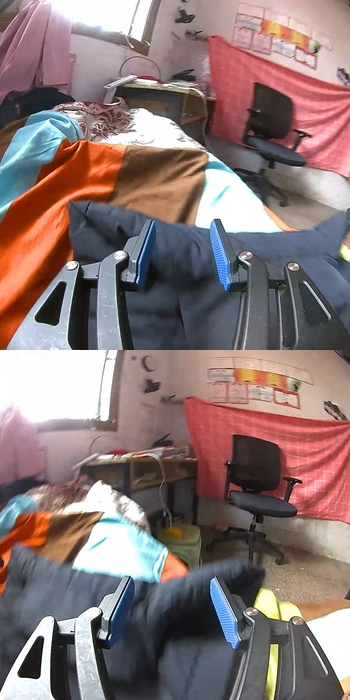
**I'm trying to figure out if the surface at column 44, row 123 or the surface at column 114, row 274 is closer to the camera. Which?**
surface at column 114, row 274

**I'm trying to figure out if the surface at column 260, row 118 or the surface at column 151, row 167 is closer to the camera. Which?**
surface at column 151, row 167

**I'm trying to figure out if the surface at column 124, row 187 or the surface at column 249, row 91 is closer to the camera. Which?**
surface at column 124, row 187

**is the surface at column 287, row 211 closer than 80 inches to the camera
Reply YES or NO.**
YES

